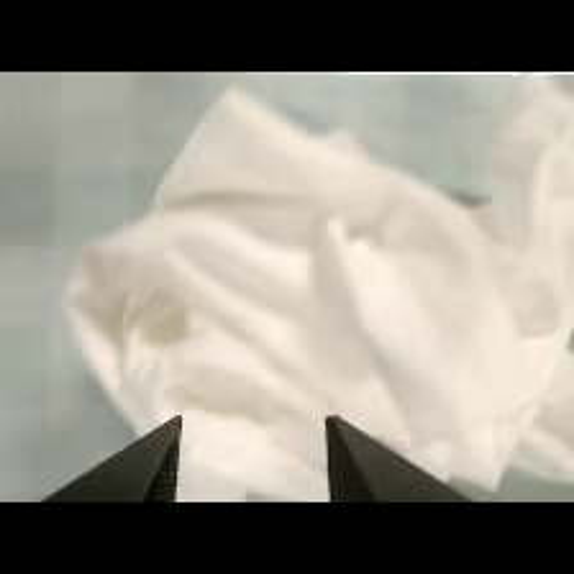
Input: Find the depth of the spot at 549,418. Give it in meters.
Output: 0.324 meters
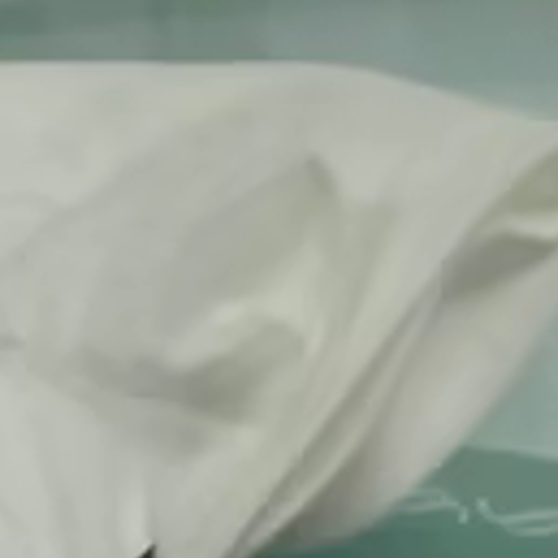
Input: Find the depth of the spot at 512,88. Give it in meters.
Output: 0.262 meters
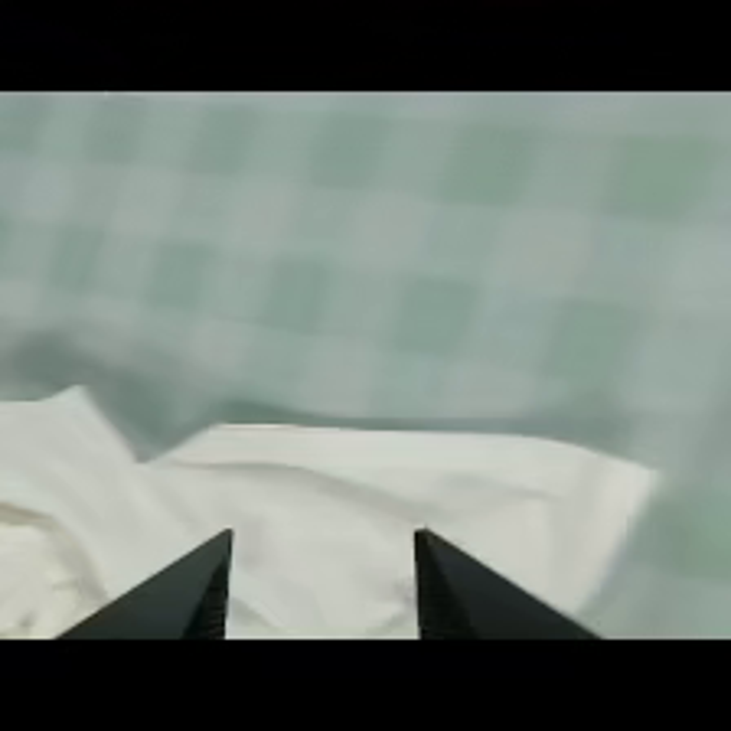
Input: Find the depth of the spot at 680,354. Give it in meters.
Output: 0.333 meters
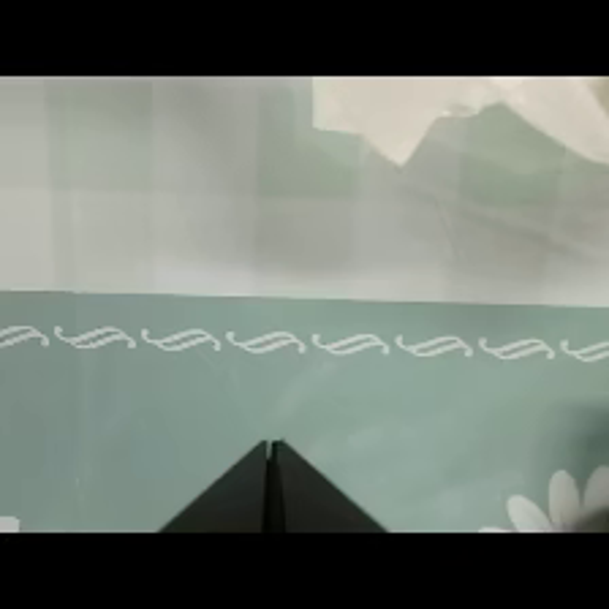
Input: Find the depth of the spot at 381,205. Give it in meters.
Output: 0.255 meters
